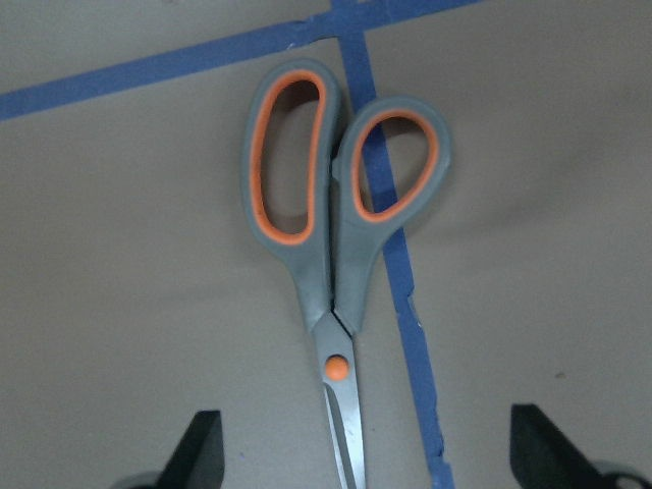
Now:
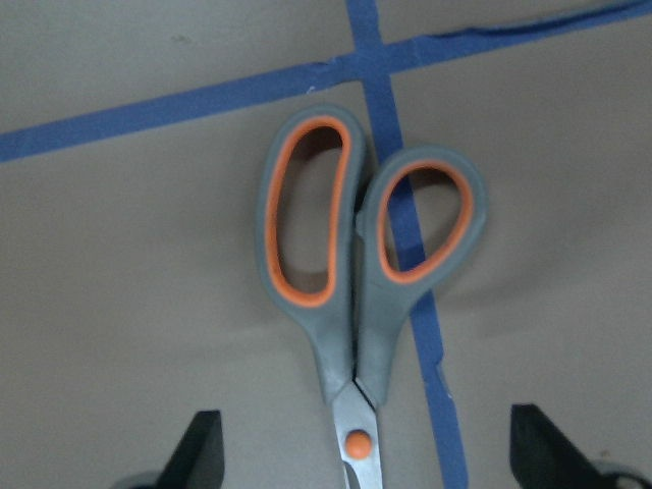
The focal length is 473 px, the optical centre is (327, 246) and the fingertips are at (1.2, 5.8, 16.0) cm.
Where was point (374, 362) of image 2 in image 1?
[349, 295]
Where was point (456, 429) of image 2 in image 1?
[426, 354]
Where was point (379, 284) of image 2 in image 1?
[354, 223]
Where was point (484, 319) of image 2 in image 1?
[452, 256]
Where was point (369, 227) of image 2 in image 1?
[344, 172]
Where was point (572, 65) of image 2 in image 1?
[530, 21]
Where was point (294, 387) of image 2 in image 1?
[279, 319]
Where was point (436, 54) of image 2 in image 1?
[406, 11]
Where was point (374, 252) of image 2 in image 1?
[349, 194]
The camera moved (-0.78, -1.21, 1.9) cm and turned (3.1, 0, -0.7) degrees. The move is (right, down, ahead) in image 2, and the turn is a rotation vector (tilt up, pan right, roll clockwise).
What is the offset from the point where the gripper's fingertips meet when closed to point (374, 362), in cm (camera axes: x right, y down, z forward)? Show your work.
In image 1: (349, 295)
Lens distortion: small
Without the rotation = (349, 295) rotated by (-3.1, 0, 0.7) degrees = (348, 321)
Shift in y = 321 - 362 = -41 px
Pixels from centre = 321 - 246 = 75 px
Depth = (focal length * move down - pixels from centre * move ahead) / shift = (473 * (-1.21) - 75 * 1.9) / (-41) = (-572.33 - 142.5) / (-41) = -714.83 / (-41) = 17.4 cm
Right of the camera = (x - centre x) * depth / focal length = (374 - 327) * 17.4 / 473 = 1.7 cm
Down from the camera = (y - centre y) * depth / focal length = (362 - 246) * 17.4 / 473 = 4.3 cm
From the fingertips = (right, down, depth) - fingertips = (1.7, 4.3, 17.4) - (1.2, 5.8, 16.0) = (0.5, -1.5, 1.4) cm
Between the fingers? no
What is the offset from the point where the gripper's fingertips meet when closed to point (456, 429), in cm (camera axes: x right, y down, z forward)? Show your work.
In image 1: (426, 354)
Lens distortion: small
Without the rotation = (426, 354) rotated by (-3.1, 0, 0.7) degrees = (426, 383)
Shift in y = 383 - 429 = -46 px
Pixels from centre = 383 - 246 = 137 px
Depth = (focal length * move down - pixels from centre * move ahead) / shift = (473 * (-1.21) - 137 * 1.9) / (-46) = (-572.33 - 260.3) / (-46) = -832.63 / (-46) = 18.1 cm
Right of the camera = (x - centre x) * depth / focal length = (456 - 327) * 18.1 / 473 = 4.9 cm
Down from the camera = (y - centre y) * depth / focal length = (429 - 246) * 18.1 / 473 = 7.0 cm
From the fingertips = (right, down, depth) - fingertips = (4.9, 7.0, 18.1) - (1.2, 5.8, 16.0) = (3.7, 1.2, 2.1) cm
Between the fingers? no
